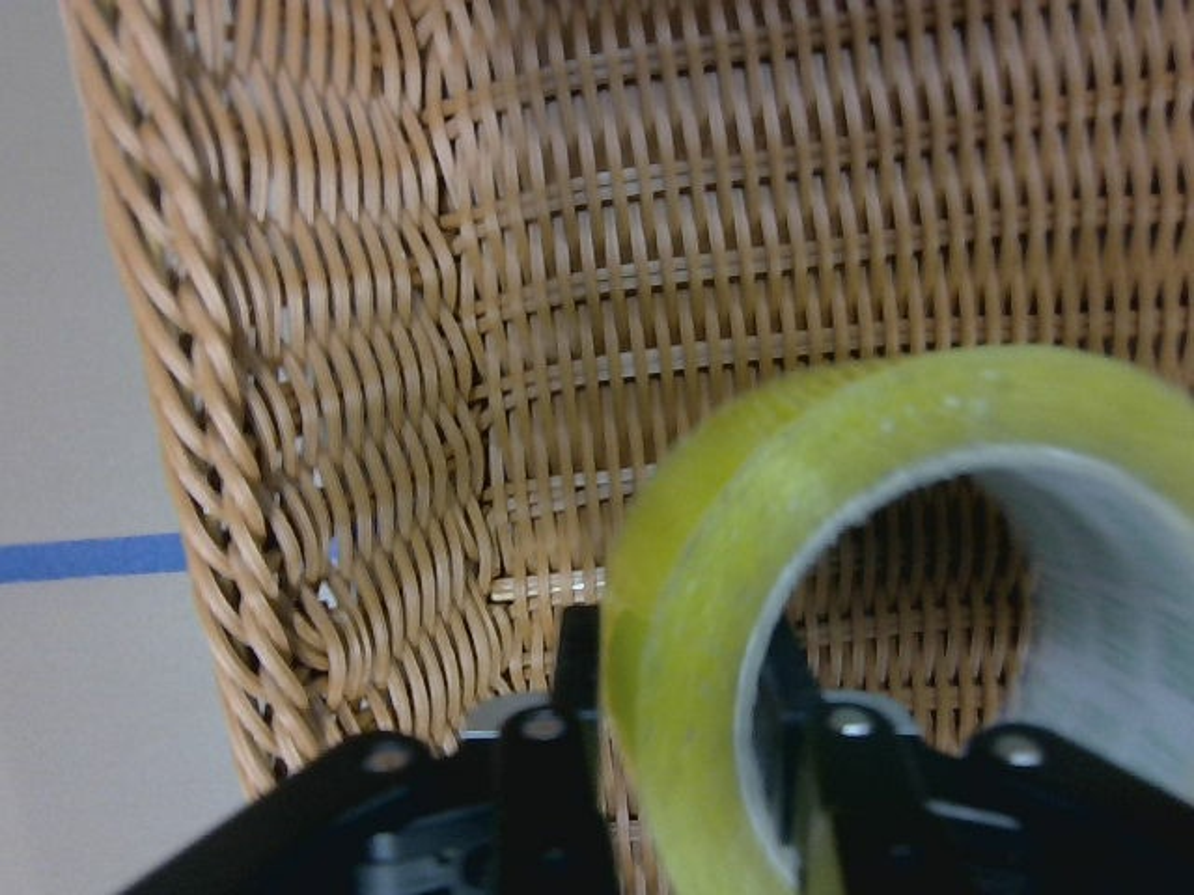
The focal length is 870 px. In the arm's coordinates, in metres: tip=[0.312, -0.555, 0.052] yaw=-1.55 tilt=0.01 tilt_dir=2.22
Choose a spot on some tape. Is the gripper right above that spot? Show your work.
Tape: at (1075, 439)
Spot straight below the gripper: (675, 656)
Offset right in the image ≈ 0.056 m
Offset up in the image ≈ 0.045 m
Image right, in the arm's axes = (cos(yaw), sin(yaw)) = (cos(-1.55), sin(-1.55)) = (0.021, -1.000)
Image up, in the arm's axes = (-sin(yaw), cos(yaw)) = (1.000, 0.021)
Move = offset right × image right + offset up × image up = 0.056 × (0.021, -1.000) + 0.045 × (1.000, 0.021) = (0.046, -0.055) m
Target = tip + move = (0.312, -0.555) + (0.046, -0.055) = (0.358, -0.610) m
Length of the move = √(0.046² + (-0.055)²) = 0.072 m
Lined up (within 0.02 m)? 0.072 ≥ 0.02, so no
